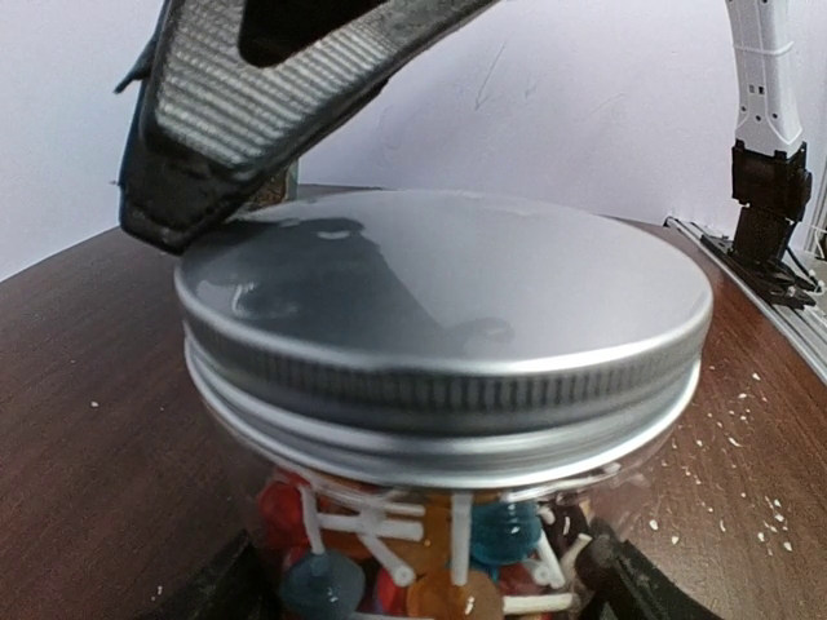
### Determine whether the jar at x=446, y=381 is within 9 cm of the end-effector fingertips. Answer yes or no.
yes

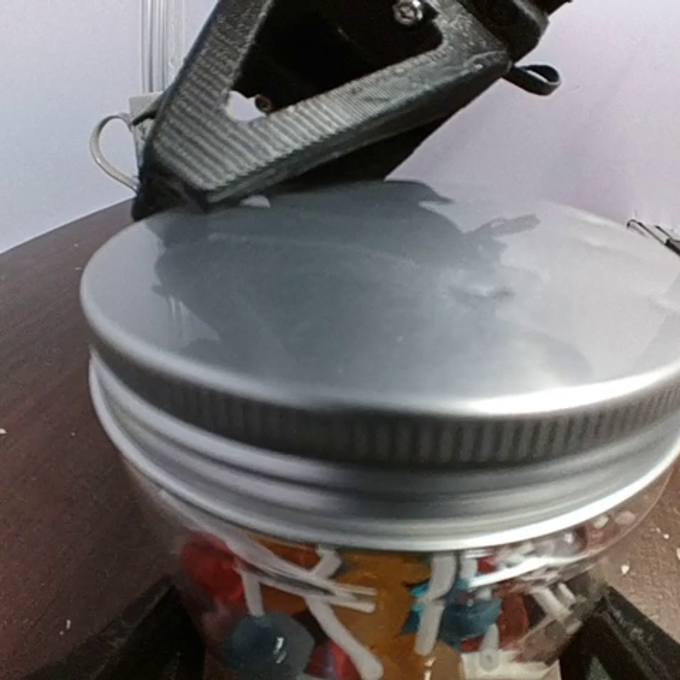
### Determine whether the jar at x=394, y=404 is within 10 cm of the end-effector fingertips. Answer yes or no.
yes

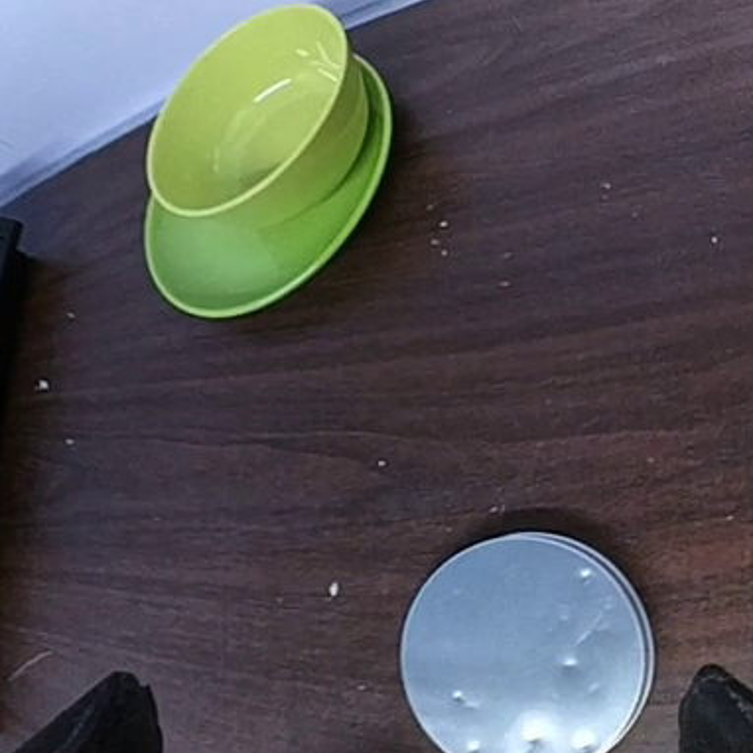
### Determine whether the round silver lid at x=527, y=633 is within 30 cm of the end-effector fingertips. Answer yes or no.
yes

